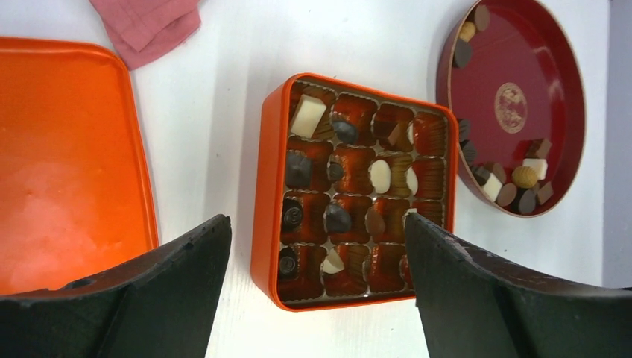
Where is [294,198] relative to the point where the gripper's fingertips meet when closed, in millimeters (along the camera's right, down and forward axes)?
(-22, -3, 130)

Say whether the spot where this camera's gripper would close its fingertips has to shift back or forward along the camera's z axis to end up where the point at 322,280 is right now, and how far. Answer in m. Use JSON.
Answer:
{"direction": "forward", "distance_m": 0.121}

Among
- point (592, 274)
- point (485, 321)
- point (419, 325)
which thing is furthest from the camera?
point (592, 274)

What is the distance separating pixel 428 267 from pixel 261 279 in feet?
0.54

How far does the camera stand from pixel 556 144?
1.616 ft

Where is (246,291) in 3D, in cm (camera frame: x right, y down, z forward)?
(-6.5, 9.6, 27.9)

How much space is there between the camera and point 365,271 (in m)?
0.29

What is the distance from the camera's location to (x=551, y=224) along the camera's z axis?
0.49 m

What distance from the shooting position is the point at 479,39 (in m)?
0.42

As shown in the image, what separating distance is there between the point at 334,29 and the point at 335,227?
19.7cm

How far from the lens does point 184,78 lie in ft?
0.85

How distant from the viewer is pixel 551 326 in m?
0.06

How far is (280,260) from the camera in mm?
263

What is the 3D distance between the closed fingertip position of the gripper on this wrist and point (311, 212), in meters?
0.14

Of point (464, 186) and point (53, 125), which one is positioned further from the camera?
point (464, 186)

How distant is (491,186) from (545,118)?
7.28 inches

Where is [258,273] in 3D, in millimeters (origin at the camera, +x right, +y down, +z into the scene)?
(-51, 75, 259)

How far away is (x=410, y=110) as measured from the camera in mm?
301

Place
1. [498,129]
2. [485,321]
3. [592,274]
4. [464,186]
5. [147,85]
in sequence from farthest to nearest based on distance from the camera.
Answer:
[592,274] → [498,129] → [464,186] → [147,85] → [485,321]

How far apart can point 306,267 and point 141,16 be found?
0.751 feet

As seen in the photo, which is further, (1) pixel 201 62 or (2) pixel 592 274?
(2) pixel 592 274

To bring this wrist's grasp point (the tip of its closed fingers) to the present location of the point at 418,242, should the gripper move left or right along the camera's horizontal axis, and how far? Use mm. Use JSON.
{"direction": "right", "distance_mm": 40}

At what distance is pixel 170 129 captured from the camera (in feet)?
0.83

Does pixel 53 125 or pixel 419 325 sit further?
pixel 419 325

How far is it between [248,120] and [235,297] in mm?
153

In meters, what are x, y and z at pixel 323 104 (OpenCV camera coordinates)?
(0.002, -0.066, 0.278)
